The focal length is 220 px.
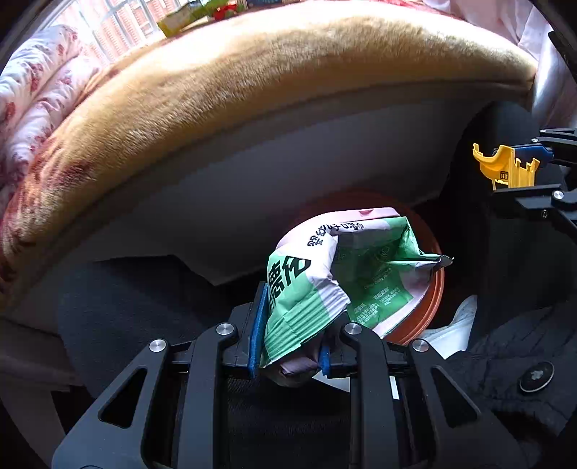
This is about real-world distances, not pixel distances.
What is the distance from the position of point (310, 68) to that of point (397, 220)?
114mm

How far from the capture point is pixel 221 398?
49mm

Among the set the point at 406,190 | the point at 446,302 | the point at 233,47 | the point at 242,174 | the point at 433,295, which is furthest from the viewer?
the point at 406,190

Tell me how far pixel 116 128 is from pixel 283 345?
0.166 meters

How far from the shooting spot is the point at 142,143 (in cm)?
11.2

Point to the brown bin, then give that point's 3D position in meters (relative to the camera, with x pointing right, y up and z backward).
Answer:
(435, 288), at (0.199, -0.075, -0.251)

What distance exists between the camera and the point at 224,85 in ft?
0.357

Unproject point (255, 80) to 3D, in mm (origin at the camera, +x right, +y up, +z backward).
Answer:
(-21, 93, -110)

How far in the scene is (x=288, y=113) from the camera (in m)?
0.141

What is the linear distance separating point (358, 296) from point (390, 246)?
0.042 meters

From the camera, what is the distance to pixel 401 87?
0.140 meters

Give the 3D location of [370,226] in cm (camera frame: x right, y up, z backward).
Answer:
(4.4, 0.4, -11.5)

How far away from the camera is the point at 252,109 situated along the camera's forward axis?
12.3 centimetres

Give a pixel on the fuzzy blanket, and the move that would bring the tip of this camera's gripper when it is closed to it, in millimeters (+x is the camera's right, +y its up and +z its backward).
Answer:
(252,90), offset (-23, 122, 17)

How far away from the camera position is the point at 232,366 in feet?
0.207

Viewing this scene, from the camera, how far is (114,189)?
129mm

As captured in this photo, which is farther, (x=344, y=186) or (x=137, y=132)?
(x=344, y=186)

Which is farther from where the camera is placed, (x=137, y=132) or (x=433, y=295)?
(x=433, y=295)
